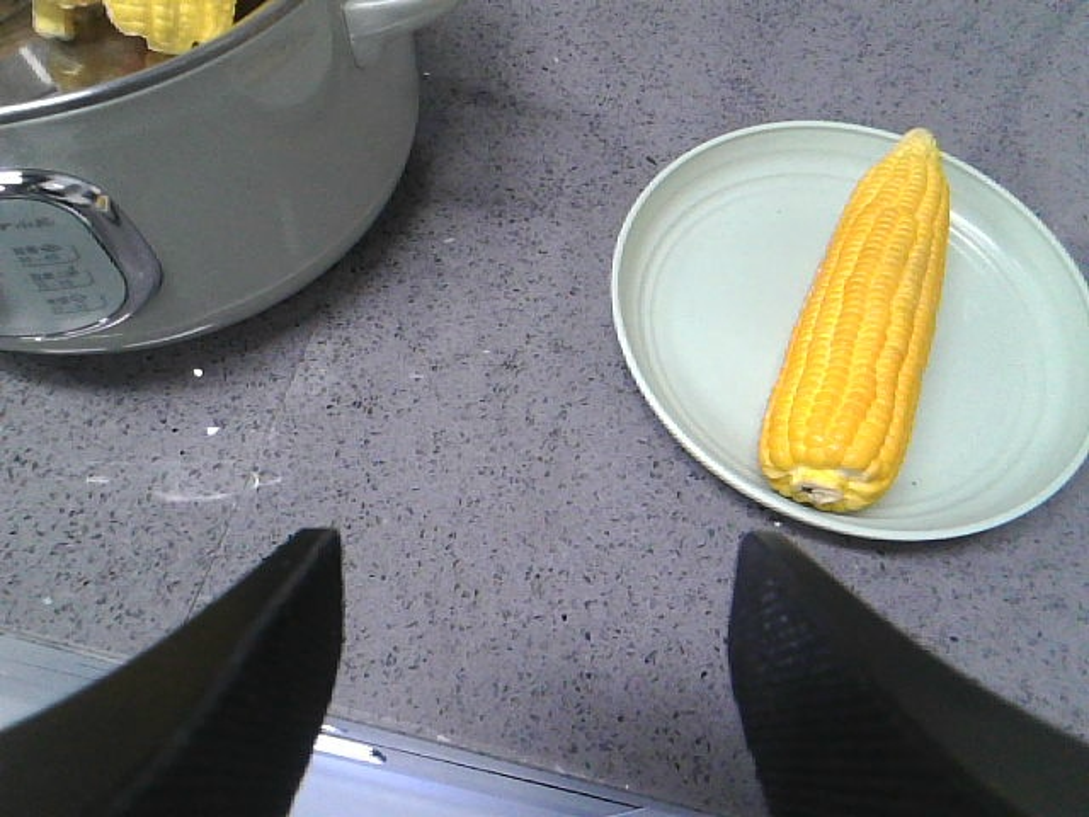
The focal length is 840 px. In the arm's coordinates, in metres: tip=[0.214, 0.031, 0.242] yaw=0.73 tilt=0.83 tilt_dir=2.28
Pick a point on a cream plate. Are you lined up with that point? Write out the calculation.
Cream plate: at (720, 247)
Where the gripper would land if lowered vertically: (523, 711)
Gap right in the image: about 0.083 m
Gap up in the image: about 0.192 m
Image right, in the arm's axes = (cos(yaw), sin(yaw)) = (cos(0.73), sin(0.73)) = (0.745, 0.667)
Image up, in the arm's axes = (-sin(yaw), cos(yaw)) = (-0.667, 0.745)
Move = gap right * image right + gap up * image up = 0.083 * (0.745, 0.667) + 0.192 * (-0.667, 0.745) = (-0.066, 0.198) m
Goal = tip + move = (0.214, 0.031) + (-0.066, 0.198) = (0.148, 0.229) m
Length of the move = sqrt((-0.066)^2 + 0.198^2) = 0.209 m
Lined up (within 0.02 m)? 0.209 >= 0.02, so no
